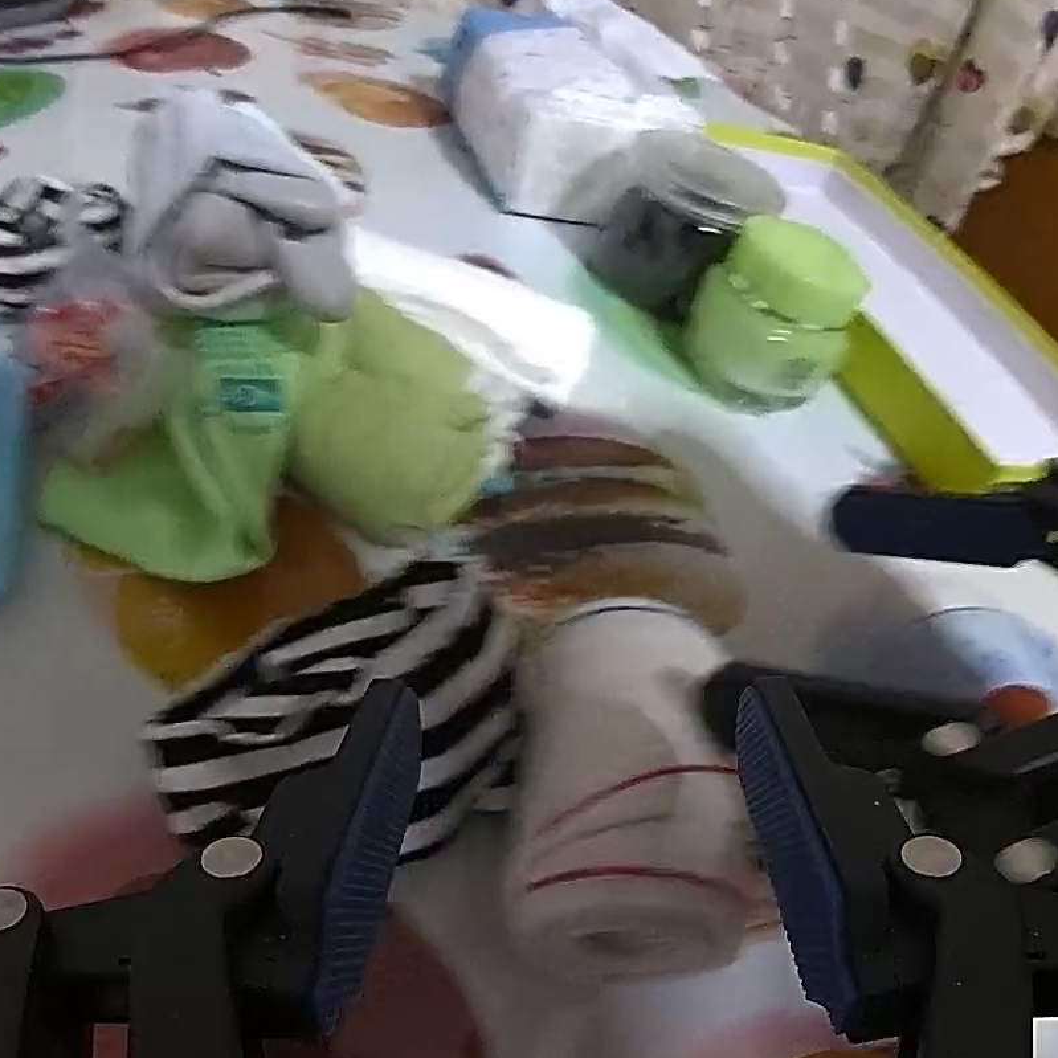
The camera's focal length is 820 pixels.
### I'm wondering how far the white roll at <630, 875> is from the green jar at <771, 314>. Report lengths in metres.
0.211

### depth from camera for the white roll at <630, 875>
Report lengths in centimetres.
12.1

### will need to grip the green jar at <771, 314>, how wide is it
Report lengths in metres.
0.059

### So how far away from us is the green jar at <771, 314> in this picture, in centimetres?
28.0

